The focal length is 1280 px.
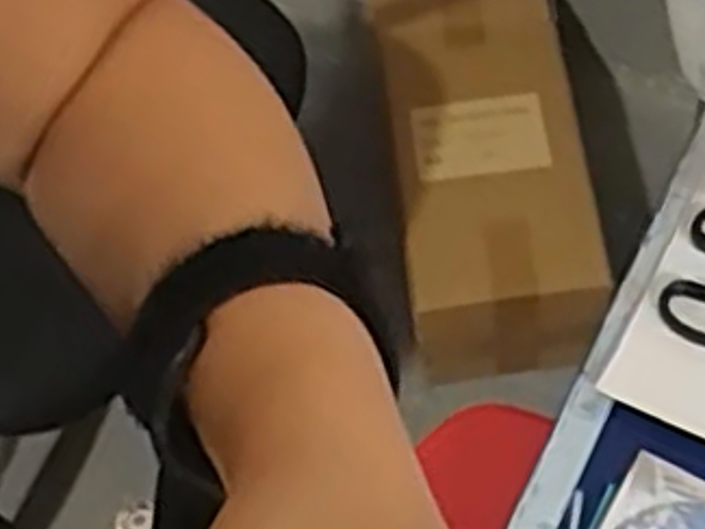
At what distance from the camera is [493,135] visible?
56.66 inches

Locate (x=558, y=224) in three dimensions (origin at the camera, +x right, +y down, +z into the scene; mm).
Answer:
(222, -43, 1371)

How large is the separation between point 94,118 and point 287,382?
0.120m

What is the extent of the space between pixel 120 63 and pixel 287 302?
99mm

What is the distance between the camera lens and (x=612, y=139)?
1594mm

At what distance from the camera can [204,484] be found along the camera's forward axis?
0.279 m

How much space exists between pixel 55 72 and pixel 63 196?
3.4 cm

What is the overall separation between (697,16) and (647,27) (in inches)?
41.50

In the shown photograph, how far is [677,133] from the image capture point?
1.622 m

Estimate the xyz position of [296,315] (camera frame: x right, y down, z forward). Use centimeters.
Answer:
(-1.1, 1.0, 26.0)

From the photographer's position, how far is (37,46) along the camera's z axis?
1.070 feet

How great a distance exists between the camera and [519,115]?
1.430 meters

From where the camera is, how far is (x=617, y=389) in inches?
22.42

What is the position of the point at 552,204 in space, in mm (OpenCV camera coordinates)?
(217, -64, 1386)

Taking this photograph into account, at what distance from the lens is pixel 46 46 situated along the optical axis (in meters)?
0.327

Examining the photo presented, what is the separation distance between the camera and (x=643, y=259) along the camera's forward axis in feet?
2.024
